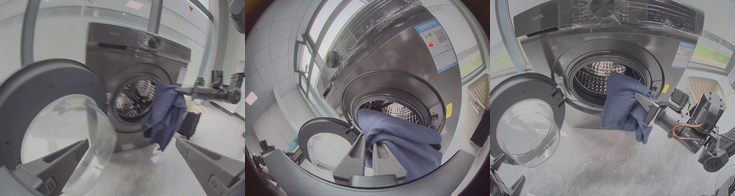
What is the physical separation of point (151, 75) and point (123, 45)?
21.2 centimetres

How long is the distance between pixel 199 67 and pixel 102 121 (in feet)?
6.742

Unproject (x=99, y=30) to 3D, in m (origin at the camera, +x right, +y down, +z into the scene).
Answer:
(-0.095, -0.258, 0.298)

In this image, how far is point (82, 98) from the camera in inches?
9.80

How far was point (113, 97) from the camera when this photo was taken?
1.509 ft

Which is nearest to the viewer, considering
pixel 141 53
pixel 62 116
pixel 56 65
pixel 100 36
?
pixel 56 65

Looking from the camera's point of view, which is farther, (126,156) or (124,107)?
(124,107)

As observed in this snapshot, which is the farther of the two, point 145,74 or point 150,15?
point 150,15

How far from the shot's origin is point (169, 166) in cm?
58.2

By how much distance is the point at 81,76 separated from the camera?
223 millimetres

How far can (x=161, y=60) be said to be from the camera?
1.367ft

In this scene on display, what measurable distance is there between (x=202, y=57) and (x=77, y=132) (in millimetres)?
2195

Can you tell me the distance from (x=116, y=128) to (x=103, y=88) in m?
0.310

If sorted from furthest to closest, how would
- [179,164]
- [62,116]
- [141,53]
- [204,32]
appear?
1. [204,32]
2. [179,164]
3. [141,53]
4. [62,116]

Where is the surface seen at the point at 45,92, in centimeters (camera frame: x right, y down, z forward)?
(-14.2, -0.9, 14.5)

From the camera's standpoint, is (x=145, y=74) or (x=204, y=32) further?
(x=204, y=32)

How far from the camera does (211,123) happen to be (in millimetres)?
1098

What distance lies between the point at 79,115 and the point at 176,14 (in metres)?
1.698

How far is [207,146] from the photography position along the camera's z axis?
0.709 m

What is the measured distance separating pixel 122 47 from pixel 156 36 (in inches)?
6.47

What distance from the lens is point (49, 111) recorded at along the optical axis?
0.535ft

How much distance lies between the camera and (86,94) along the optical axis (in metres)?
0.264

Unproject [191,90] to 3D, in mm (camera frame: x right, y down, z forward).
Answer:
(270, -28, 307)
